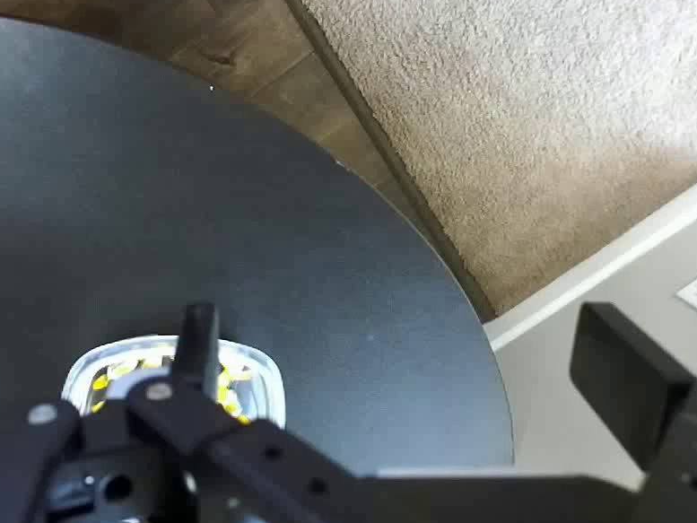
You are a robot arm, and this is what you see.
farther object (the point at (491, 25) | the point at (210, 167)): point at (491, 25)
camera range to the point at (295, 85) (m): 1.23
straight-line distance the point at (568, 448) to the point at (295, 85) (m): 0.87
